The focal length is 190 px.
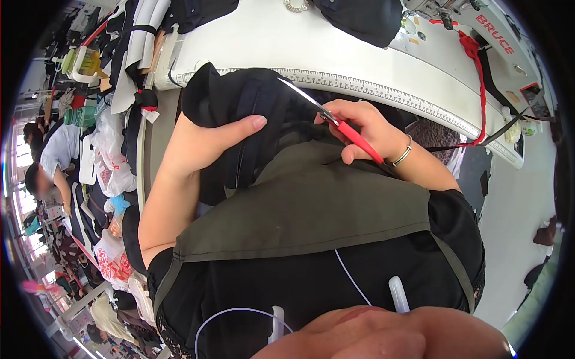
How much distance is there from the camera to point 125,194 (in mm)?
444

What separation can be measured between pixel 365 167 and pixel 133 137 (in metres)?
0.549

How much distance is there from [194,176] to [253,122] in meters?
0.102

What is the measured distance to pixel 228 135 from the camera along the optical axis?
166 mm

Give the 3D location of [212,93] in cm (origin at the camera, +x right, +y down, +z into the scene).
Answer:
(-6.3, -7.7, 13.4)

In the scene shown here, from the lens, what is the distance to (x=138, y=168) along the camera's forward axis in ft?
1.186

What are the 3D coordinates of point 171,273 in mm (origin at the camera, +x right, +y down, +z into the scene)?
(-136, 106, 170)

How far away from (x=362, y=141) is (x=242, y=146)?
14.0 cm

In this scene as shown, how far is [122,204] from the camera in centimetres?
44.3

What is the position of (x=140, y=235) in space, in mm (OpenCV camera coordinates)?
(-246, 87, 231)

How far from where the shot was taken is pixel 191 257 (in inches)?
7.30

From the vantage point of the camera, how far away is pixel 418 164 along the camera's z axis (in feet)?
0.789

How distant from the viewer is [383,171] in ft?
1.034

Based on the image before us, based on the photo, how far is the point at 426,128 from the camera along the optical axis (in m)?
0.733

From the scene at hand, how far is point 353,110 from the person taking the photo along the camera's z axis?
200mm
